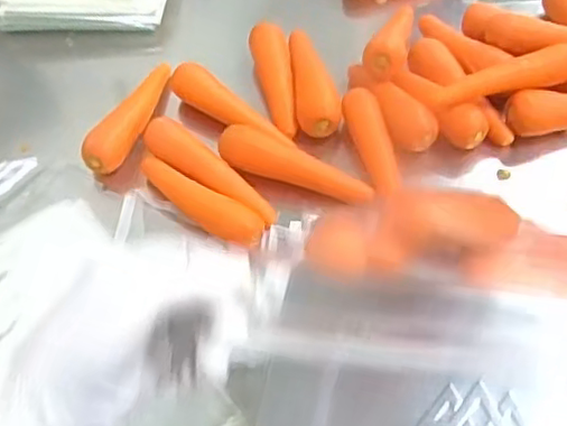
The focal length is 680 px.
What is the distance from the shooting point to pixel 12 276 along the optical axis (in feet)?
2.109

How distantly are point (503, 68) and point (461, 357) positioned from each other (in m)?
0.372

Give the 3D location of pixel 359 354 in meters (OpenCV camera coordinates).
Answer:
(0.054, 0.102, 0.484)

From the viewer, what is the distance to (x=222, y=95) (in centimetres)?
78.3

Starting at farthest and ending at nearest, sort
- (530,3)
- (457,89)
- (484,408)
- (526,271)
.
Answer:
1. (530,3)
2. (457,89)
3. (526,271)
4. (484,408)

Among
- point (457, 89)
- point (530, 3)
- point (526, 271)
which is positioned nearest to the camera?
point (526, 271)

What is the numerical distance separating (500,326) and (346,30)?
57.5 centimetres

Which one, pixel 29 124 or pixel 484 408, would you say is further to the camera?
pixel 29 124

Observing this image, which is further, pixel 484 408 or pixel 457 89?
pixel 457 89

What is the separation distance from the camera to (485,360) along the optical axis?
18.69 inches

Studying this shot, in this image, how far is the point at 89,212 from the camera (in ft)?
2.296

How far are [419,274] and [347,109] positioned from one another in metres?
0.289

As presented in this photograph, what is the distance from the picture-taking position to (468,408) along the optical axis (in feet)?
1.493

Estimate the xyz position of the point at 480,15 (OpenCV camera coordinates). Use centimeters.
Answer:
(23.0, -23.1, 79.7)

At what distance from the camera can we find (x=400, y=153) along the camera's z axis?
29.26 inches

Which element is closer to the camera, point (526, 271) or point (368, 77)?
point (526, 271)

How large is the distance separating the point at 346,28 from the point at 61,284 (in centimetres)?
54.0

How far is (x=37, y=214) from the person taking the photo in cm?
69.5

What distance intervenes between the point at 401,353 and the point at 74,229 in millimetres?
365

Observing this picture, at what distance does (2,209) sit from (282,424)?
1.336 feet

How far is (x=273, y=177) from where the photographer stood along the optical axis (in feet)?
2.363

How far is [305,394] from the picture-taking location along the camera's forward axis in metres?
0.467

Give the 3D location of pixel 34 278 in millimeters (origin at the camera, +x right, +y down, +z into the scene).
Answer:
(-237, 62, 641)
